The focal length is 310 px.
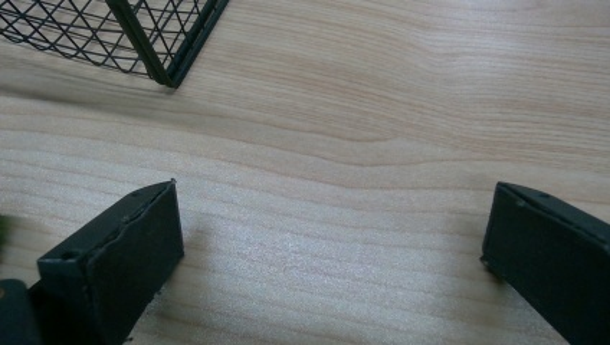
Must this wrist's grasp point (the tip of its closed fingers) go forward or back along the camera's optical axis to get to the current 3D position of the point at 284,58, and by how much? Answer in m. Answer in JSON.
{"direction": "forward", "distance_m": 0.019}

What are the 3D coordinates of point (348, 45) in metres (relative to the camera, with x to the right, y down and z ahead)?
(0.019, -0.055, 0.135)

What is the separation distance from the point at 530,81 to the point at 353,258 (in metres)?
0.10

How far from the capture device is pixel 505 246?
0.07 m

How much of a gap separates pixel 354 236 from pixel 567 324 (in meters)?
0.05

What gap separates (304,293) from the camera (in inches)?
3.51

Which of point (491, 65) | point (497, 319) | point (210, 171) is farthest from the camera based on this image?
point (491, 65)

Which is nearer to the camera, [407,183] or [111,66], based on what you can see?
[407,183]

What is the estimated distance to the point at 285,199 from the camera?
4.04 inches

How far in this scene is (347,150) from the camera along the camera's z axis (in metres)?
0.11

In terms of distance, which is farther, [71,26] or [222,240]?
[71,26]

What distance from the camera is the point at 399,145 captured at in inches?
4.38

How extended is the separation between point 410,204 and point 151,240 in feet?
0.25

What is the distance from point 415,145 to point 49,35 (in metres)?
0.17

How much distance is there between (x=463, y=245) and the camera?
95 mm

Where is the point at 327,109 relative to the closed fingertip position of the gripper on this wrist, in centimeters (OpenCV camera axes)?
(0.0, -3.0, 0.6)

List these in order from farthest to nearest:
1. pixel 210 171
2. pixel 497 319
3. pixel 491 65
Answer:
pixel 491 65 → pixel 210 171 → pixel 497 319

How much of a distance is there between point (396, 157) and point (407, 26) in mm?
69

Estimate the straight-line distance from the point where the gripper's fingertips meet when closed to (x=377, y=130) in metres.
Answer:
0.03

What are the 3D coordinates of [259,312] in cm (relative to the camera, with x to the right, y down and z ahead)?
(-1.2, 3.9, 8.7)

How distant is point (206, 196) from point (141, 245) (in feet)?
0.12

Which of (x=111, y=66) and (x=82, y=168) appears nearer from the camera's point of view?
(x=82, y=168)

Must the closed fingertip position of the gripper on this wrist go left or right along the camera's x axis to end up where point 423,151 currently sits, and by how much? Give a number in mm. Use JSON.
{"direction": "right", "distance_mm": 33}

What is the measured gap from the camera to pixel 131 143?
0.11 meters

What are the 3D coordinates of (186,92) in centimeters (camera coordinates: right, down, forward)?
(-4.7, -3.1, 12.3)

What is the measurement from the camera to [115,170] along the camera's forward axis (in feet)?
0.35

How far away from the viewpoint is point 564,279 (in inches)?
2.45
